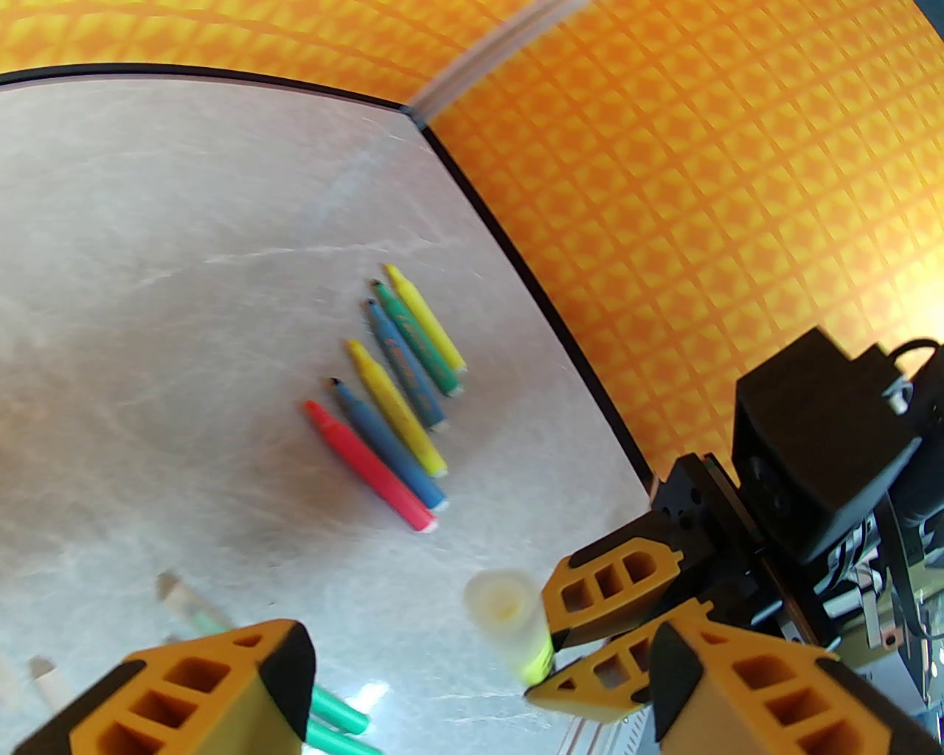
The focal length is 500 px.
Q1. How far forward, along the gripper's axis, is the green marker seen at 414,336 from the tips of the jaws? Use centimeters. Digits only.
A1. 34

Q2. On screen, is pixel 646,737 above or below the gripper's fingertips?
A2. below

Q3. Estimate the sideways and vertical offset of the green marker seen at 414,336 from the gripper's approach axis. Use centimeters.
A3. left by 3, then down by 6

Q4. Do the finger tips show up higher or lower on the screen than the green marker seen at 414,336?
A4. lower

